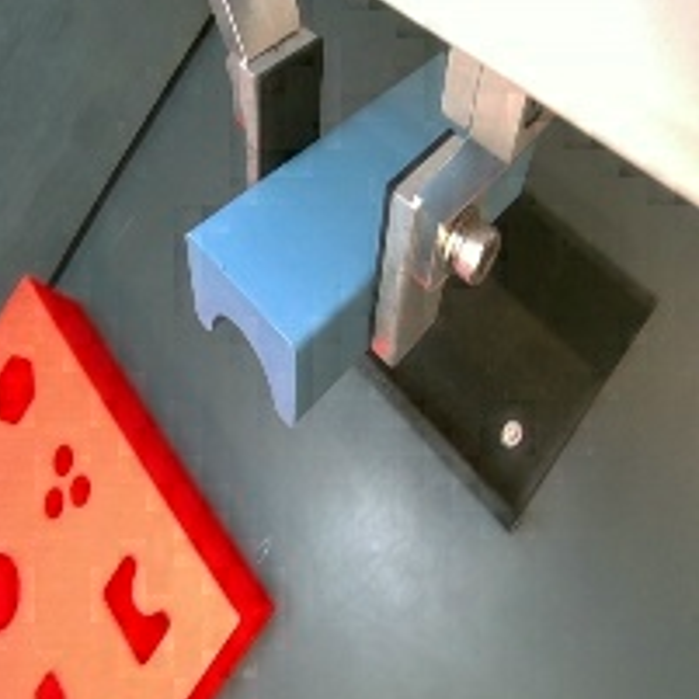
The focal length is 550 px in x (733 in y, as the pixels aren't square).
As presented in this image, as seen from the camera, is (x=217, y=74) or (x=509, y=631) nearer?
(x=509, y=631)

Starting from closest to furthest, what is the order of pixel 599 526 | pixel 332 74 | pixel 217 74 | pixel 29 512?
1. pixel 599 526
2. pixel 29 512
3. pixel 332 74
4. pixel 217 74

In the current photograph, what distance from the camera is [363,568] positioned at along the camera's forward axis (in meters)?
0.310

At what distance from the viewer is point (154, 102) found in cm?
39.6

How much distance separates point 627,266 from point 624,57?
26.4 cm

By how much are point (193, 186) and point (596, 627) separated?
0.322m

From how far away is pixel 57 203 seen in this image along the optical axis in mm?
386

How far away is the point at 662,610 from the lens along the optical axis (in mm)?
272

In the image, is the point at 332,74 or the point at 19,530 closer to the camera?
the point at 19,530

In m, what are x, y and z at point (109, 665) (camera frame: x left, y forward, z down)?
(0.133, 0.286, 0.132)

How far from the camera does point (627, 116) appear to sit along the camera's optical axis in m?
0.069

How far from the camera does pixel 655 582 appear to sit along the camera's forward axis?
0.275 m

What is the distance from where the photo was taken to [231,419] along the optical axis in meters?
0.347

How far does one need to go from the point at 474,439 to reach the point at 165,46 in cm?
29.8

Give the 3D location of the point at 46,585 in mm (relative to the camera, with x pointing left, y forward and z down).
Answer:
(180, 304, 105)

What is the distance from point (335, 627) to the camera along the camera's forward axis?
308mm

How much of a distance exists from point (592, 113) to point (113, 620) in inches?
11.98

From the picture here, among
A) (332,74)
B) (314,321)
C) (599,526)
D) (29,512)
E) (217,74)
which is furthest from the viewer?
(217,74)

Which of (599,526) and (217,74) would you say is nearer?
(599,526)

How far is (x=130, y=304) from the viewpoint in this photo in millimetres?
382

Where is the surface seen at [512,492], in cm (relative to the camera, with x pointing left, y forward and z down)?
(-8.5, 29.1, 5.6)

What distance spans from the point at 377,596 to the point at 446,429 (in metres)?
0.081

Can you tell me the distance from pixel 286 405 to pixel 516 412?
0.650 ft
